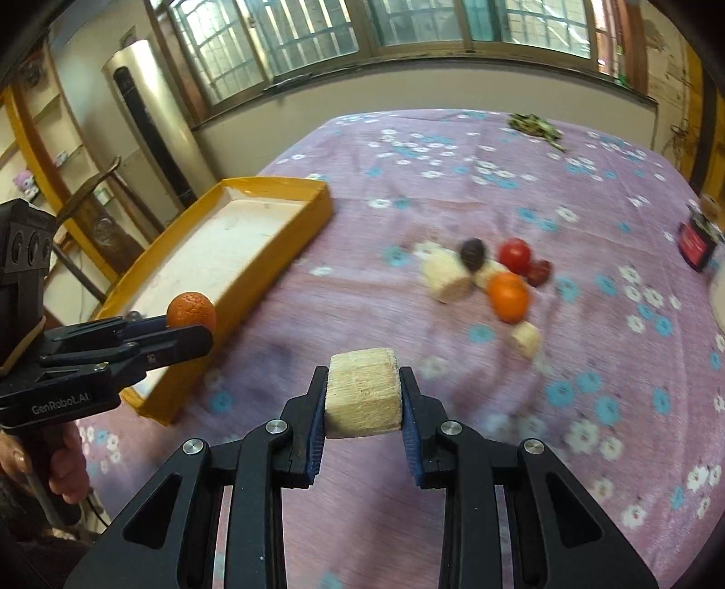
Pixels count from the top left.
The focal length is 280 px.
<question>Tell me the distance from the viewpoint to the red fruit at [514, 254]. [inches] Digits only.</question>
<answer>7.5</answer>
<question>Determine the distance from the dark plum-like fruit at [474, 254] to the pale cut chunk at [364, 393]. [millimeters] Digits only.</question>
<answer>143</answer>
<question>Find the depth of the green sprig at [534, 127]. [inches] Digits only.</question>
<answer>14.2</answer>
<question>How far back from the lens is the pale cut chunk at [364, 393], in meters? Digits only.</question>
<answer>0.094</answer>
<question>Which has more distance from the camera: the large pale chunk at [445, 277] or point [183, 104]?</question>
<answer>point [183, 104]</answer>
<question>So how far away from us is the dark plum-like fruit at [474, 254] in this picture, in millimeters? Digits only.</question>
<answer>190</answer>
